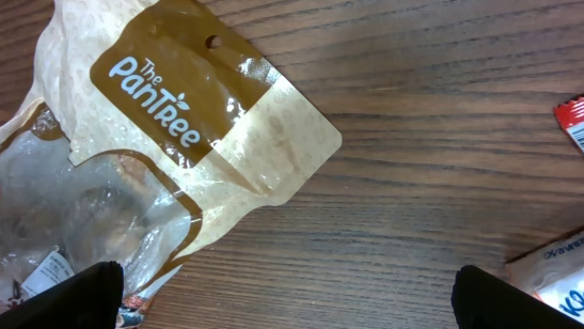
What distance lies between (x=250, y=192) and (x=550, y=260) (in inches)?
5.68

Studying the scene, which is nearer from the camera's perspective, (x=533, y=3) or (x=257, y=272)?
(x=533, y=3)

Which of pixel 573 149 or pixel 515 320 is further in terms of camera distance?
pixel 573 149

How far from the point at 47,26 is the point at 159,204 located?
0.400ft

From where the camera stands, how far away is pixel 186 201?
0.181m

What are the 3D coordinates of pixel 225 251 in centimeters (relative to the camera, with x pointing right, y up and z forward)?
(-3.9, -5.1, 20.3)

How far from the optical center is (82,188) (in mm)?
191

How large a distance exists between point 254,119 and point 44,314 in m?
0.122

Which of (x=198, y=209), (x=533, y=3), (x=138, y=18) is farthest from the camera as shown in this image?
(x=198, y=209)

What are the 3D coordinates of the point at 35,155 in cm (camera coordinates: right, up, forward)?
(-14.9, 0.5, 19.9)

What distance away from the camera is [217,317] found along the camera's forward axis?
0.714 feet

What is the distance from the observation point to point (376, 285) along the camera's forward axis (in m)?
0.186

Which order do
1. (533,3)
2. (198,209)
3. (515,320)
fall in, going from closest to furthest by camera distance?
1. (515,320)
2. (533,3)
3. (198,209)

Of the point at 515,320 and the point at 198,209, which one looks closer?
the point at 515,320

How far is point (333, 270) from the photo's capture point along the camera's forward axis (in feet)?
0.621

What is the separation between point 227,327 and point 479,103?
0.190m

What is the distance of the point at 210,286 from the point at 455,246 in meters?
0.141

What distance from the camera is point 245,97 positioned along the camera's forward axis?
170 mm

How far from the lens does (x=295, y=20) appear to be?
0.525 ft

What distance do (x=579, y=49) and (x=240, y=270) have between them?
19.3 centimetres

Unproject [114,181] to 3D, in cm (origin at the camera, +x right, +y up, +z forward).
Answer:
(-9.4, -0.9, 18.2)

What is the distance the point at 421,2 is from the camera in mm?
146

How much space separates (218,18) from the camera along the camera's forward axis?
16.8 centimetres
